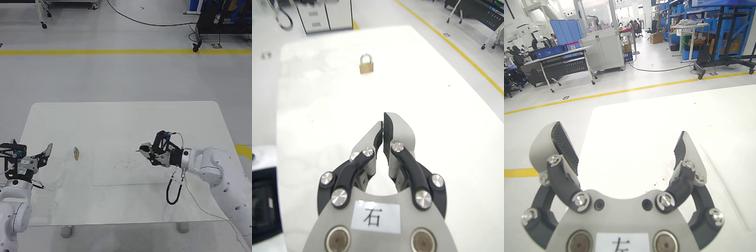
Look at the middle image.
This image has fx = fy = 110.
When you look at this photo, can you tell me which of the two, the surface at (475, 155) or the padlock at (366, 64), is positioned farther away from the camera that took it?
The padlock at (366, 64), I'd say.
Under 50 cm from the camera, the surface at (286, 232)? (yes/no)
Yes.
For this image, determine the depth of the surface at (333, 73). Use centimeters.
Its depth is about 36.6 cm.
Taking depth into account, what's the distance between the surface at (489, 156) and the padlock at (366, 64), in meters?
Close to 0.402 m.
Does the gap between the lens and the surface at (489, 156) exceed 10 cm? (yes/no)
Yes.
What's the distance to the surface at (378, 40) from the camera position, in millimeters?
Somewhere near 457 mm.
